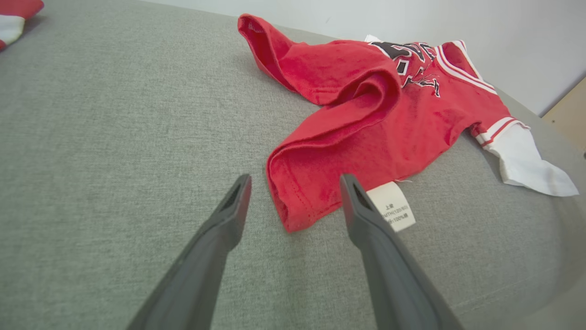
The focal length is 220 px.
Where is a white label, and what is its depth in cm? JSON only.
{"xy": [391, 206], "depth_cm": 15.4}
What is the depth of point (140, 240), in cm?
10.2
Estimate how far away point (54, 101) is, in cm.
13.5
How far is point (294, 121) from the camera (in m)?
0.173
